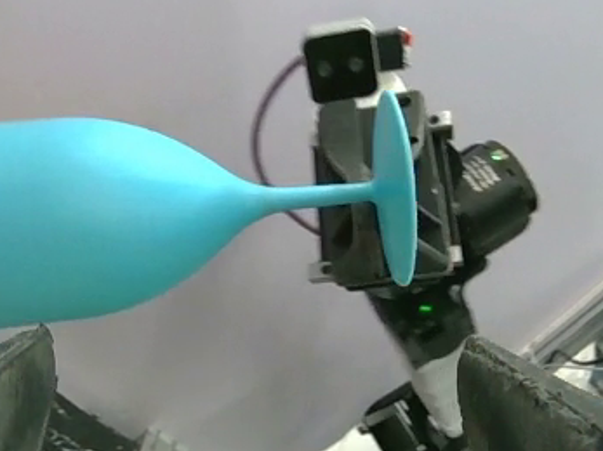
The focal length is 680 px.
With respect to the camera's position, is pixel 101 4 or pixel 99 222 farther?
pixel 101 4

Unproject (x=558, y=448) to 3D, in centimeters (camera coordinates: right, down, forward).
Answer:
(3.6, 3.2, 9.7)

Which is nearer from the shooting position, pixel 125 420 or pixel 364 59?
pixel 364 59

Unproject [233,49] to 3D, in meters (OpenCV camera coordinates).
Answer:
(-0.076, -0.195, 0.764)

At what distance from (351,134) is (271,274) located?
0.519m

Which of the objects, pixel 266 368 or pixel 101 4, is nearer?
pixel 101 4

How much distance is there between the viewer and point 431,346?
18.71 inches

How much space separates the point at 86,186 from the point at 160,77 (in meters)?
0.582

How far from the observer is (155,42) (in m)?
0.764

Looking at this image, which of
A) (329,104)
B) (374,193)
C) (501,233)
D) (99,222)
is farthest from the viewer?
(501,233)

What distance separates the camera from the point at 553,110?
0.791 metres

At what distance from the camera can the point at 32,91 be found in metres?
0.786

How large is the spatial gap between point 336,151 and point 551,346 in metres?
0.640

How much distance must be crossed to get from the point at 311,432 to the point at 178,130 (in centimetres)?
46.1

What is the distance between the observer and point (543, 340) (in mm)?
886

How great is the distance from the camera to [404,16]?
75.2 cm

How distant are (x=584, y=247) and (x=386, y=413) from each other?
1.159 feet

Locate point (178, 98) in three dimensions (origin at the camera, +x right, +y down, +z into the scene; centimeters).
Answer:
(-14.2, -14.6, 78.5)

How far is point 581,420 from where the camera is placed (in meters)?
0.093

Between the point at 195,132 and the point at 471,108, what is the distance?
317mm

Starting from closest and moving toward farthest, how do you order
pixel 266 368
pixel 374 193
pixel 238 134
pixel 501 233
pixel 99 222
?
pixel 99 222, pixel 374 193, pixel 501 233, pixel 238 134, pixel 266 368

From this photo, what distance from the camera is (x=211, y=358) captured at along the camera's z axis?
2.964 feet

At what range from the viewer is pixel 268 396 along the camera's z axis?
0.928 meters
